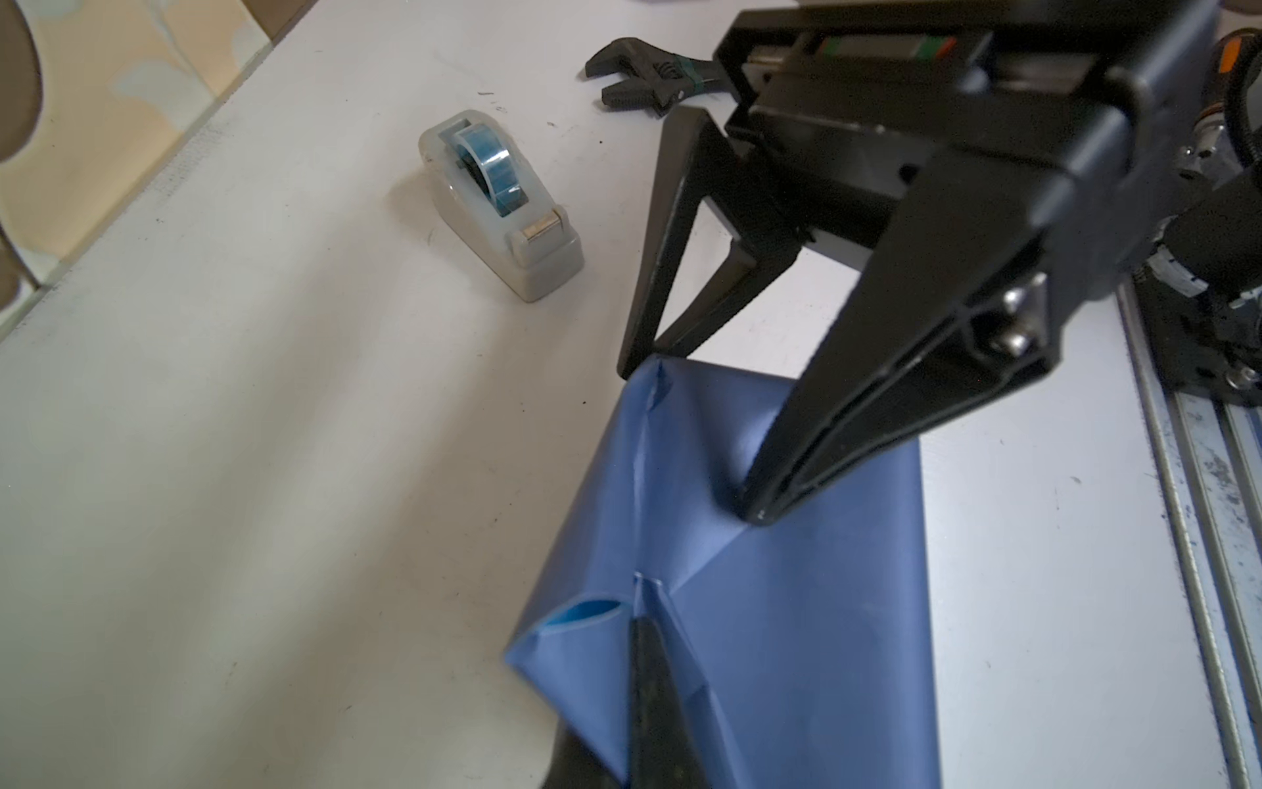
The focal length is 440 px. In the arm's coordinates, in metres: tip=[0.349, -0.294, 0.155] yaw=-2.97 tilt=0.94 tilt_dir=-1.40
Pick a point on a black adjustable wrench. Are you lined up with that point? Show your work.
Black adjustable wrench: at (649, 71)
Spot straight below the gripper: (625, 641)
Offset right in the picture ≈ 0.021 m
Offset up in the picture ≈ 0.396 m
Picture right, in the arm's axes = (cos(yaw), sin(yaw)) = (cos(-2.97), sin(-2.97)) = (-0.985, -0.171)
Picture up, in the arm's axes = (-sin(yaw), cos(yaw)) = (0.171, -0.985)
Move = offset right * picture right + offset up * picture up = 0.021 * (-0.985, -0.171) + 0.396 * (0.171, -0.985) = (0.047, -0.394) m
Goal = tip + move = (0.349, -0.294) + (0.047, -0.394) = (0.396, -0.688) m
Distance to move = sqrt(0.047^2 + (-0.394)^2) = 0.397 m
Lined up (within 0.02 m)? 0.397 >= 0.02, so no
